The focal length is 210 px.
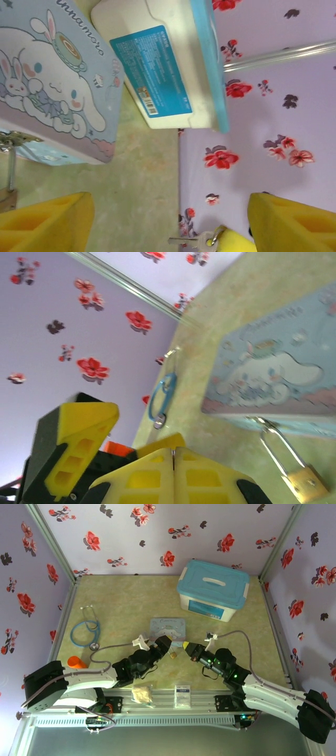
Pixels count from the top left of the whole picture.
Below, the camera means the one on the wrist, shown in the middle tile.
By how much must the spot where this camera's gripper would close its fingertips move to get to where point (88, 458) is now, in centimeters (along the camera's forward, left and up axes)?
(3.8, 5.3, -1.5)

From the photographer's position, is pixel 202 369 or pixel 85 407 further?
pixel 202 369

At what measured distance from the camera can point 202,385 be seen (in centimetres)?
45.8

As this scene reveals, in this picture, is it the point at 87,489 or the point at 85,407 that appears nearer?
the point at 85,407

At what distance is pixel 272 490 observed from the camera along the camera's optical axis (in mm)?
227

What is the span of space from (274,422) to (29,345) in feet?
2.47

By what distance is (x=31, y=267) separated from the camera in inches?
27.82

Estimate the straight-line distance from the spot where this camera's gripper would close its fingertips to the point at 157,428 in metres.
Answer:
0.47

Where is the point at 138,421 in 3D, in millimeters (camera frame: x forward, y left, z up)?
(790, 120, -164)

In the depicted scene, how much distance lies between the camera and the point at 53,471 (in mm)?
118

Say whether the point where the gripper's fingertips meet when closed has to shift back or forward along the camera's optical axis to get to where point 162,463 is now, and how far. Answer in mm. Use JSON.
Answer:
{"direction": "back", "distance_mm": 18}

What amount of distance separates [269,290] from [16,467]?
81.6cm

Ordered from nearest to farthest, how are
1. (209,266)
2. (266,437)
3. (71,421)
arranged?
1. (71,421)
2. (266,437)
3. (209,266)

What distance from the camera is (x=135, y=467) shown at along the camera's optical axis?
2.88 inches

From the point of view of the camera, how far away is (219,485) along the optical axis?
63 millimetres

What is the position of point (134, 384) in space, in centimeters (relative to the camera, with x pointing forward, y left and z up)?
(80.7, 13.7, -2.6)

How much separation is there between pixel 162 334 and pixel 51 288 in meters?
0.44

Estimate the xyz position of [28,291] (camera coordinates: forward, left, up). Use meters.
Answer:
(0.693, 0.483, 0.299)

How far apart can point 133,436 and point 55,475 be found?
26.64 inches

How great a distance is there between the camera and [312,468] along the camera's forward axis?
0.644ft

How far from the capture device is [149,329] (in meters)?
0.87

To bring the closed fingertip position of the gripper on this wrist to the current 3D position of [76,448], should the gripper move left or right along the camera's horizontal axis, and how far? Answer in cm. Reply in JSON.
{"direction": "left", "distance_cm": 5.8}

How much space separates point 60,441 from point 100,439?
0.02 metres

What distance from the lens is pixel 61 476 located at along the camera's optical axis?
0.12m

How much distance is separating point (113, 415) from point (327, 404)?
0.494 feet

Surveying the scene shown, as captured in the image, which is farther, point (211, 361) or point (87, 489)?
point (211, 361)

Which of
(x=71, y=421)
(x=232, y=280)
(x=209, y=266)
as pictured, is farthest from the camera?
(x=209, y=266)
